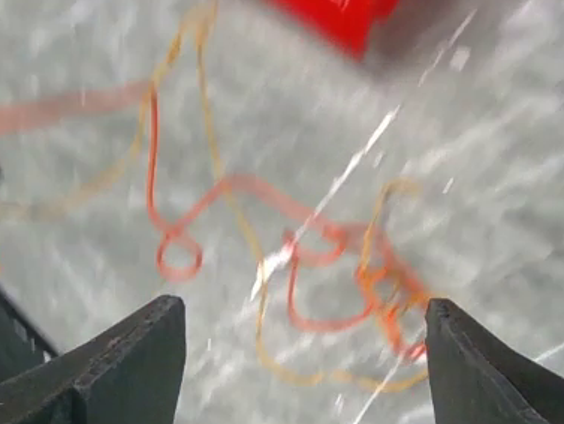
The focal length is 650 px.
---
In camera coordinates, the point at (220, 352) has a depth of 33.9 centimeters.
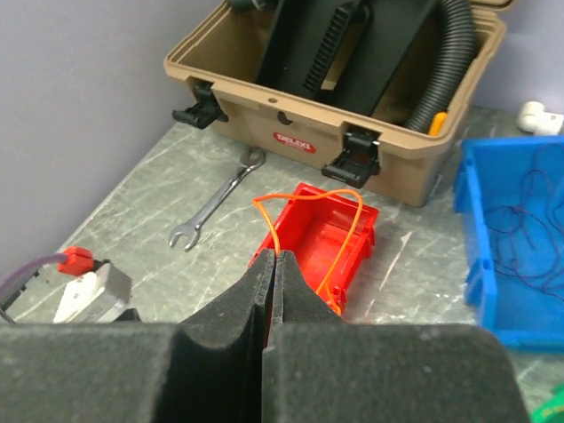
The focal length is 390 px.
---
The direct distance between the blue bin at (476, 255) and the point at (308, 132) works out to 27.6 centimeters.
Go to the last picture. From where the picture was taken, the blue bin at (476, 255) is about 41.3 centimeters away.
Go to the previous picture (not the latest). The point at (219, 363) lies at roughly 33.9 centimeters from the camera.
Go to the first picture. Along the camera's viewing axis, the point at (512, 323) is 29.1 centimeters out.
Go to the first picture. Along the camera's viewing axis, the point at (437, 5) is 31.2 centimeters out.
